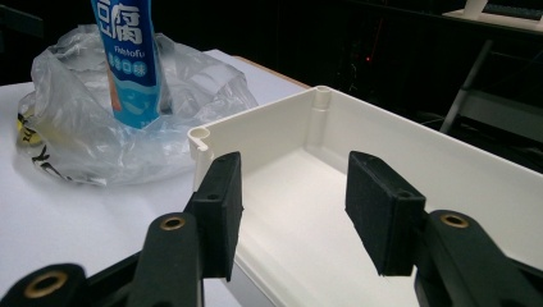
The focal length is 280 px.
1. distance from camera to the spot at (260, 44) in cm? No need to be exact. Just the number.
155
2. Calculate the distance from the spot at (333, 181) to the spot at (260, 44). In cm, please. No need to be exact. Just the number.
139
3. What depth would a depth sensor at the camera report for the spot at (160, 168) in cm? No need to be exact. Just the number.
28
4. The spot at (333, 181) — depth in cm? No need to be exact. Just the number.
32
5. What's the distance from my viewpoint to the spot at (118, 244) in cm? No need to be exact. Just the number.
24
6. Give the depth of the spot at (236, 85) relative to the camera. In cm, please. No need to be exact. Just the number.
35
